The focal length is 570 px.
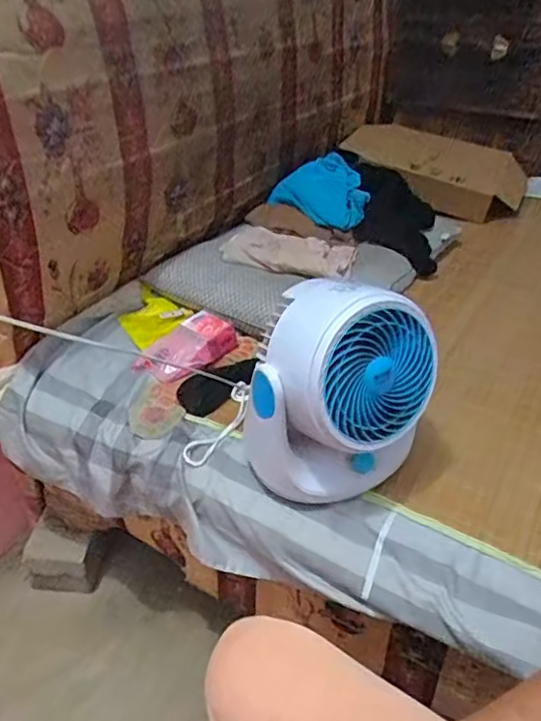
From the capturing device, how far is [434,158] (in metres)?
1.564

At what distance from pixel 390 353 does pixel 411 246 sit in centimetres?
60.7

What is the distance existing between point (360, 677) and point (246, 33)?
1.025m

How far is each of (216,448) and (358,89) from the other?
108.1 centimetres

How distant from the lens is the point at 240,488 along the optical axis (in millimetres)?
748

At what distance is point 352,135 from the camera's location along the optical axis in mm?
1607

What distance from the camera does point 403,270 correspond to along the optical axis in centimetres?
117.6

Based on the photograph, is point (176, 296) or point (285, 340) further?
point (176, 296)

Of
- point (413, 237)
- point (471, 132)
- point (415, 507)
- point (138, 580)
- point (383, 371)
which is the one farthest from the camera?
point (471, 132)

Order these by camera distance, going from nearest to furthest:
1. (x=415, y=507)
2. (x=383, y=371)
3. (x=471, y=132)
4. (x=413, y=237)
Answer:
(x=383, y=371) → (x=415, y=507) → (x=413, y=237) → (x=471, y=132)

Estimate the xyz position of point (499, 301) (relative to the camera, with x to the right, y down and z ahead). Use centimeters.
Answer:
(44.5, -11.5, 110.2)

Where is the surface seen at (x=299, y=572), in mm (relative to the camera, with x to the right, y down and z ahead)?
(36, 259, 695)

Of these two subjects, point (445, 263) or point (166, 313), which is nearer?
point (166, 313)

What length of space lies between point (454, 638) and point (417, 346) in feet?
1.053

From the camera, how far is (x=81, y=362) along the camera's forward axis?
2.989 ft

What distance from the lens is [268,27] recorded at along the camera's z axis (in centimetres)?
105.4

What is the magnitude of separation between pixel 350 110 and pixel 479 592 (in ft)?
4.180

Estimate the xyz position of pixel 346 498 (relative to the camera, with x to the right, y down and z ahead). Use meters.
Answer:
(0.097, 0.177, 0.730)

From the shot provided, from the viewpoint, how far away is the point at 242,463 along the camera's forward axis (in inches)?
30.71

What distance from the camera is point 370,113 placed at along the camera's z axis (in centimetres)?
157.9

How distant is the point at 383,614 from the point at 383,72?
1321mm

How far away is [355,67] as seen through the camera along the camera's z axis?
1363 millimetres

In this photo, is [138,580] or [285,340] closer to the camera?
[285,340]
